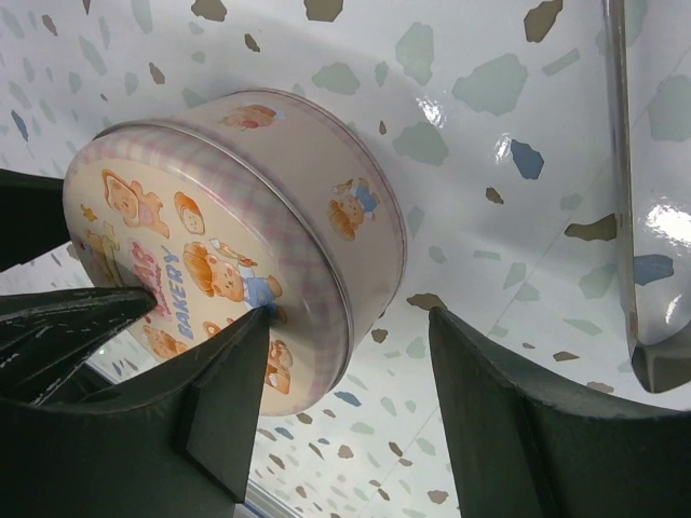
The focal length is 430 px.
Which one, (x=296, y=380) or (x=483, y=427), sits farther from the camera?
(x=296, y=380)

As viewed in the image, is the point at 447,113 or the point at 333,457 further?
the point at 333,457

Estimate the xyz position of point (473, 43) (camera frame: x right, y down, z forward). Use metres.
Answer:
(0.039, -0.072, 0.136)

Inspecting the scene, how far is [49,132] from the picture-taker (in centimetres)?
28.4

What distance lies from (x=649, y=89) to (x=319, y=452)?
31.6 cm

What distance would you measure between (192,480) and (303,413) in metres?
0.25

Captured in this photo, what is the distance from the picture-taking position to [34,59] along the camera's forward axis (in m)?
0.25

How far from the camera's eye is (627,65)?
0.12 metres

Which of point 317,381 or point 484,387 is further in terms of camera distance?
point 317,381

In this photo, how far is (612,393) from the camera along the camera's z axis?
17.9 cm

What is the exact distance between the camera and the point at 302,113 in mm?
166

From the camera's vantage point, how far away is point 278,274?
13.3 cm

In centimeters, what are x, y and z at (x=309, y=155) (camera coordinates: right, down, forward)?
(-1.6, -3.9, 15.0)

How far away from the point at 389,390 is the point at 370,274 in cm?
11.7

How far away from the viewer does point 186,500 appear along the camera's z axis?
77mm

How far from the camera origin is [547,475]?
2.41 inches

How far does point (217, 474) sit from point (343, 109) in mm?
136

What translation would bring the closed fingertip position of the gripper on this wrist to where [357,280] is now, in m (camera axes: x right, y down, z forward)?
(0.003, -0.013, 0.002)

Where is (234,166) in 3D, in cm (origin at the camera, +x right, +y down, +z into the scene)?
(-3.7, -3.1, 13.2)

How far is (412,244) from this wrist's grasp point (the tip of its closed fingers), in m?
0.06

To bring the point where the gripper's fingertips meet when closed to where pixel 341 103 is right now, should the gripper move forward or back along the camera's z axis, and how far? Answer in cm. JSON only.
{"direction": "forward", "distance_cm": 2.0}

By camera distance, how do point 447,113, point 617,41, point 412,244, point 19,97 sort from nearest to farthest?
point 617,41
point 447,113
point 412,244
point 19,97

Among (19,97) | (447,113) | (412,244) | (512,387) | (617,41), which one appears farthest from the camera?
(19,97)

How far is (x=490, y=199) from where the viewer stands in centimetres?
16.1

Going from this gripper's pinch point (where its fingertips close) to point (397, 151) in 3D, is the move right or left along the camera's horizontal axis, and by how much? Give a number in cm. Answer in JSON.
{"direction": "right", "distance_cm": 1.9}
